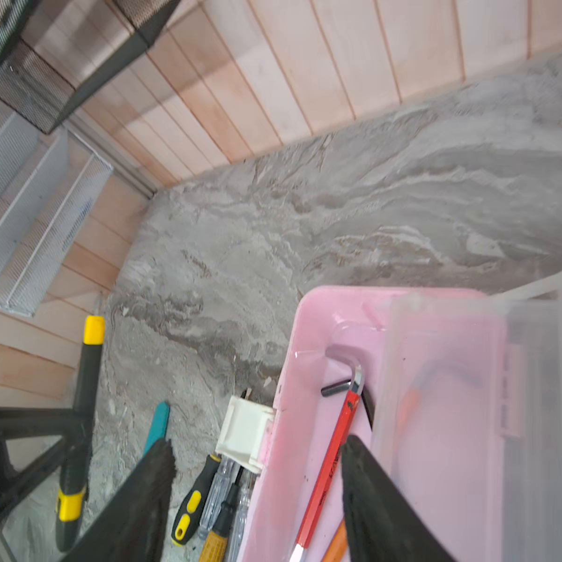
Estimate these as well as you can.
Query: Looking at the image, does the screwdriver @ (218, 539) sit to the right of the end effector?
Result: Nope.
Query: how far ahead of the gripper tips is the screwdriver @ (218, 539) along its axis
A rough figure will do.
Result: Estimated 10 centimeters.
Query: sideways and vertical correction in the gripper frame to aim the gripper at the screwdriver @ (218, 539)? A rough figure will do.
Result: Go 3 centimeters left and 26 centimeters down.
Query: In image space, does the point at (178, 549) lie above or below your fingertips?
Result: The point at (178, 549) appears below the fingertips in the image.
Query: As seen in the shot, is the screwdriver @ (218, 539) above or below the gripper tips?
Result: In the shot, the screwdriver @ (218, 539) is below the gripper tips.
